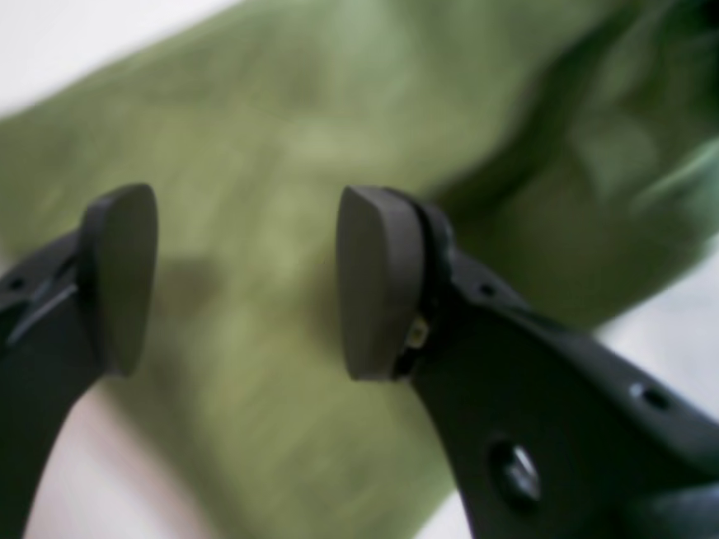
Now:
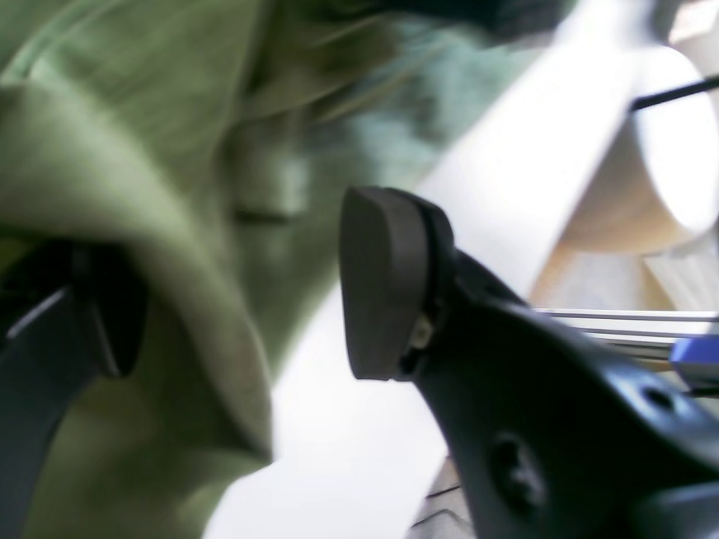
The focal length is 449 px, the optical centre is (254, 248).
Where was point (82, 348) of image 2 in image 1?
on the gripper
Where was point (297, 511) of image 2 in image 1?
hidden
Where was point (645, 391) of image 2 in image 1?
on the gripper
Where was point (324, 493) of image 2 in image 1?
hidden
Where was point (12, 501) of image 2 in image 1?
on the gripper
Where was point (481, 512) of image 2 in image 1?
on the gripper
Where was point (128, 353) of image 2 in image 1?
on the gripper
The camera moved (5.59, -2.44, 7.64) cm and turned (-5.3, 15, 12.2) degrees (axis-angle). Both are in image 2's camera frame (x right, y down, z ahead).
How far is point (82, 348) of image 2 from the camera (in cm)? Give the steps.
In image 1: it moves with the camera, so can't triangulate
Estimated depth ~ 8.8 cm
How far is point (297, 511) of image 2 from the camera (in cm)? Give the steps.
In image 1: hidden, so can't triangulate
Estimated depth ~ 14.1 cm
